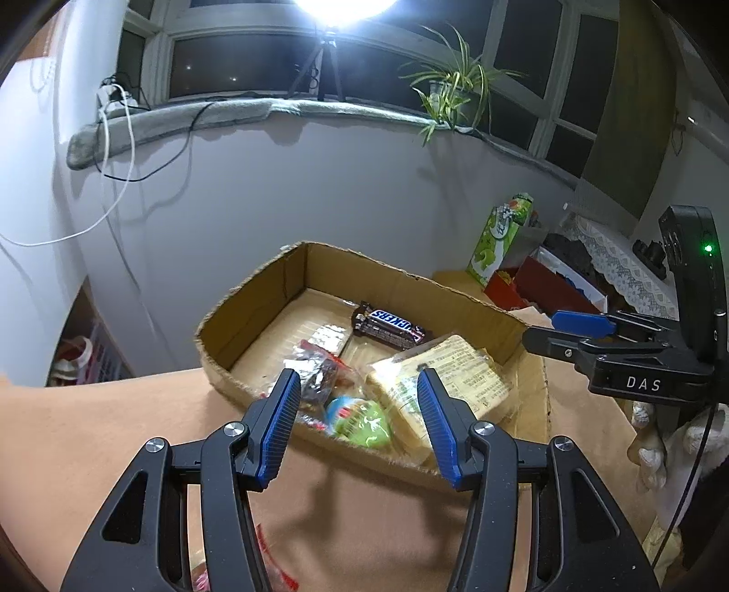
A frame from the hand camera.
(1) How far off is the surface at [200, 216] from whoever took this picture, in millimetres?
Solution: The camera is 476 millimetres from the surface at [200, 216].
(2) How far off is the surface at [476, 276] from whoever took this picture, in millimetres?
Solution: The camera is 866 millimetres from the surface at [476, 276].
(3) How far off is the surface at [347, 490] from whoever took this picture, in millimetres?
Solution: The camera is 167 millimetres from the surface at [347, 490].
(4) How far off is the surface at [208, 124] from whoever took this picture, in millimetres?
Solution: The camera is 363 millimetres from the surface at [208, 124].
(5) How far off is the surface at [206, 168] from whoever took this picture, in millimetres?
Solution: The camera is 421 millimetres from the surface at [206, 168].
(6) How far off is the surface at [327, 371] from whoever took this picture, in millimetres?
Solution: The camera is 198 millimetres from the surface at [327, 371].
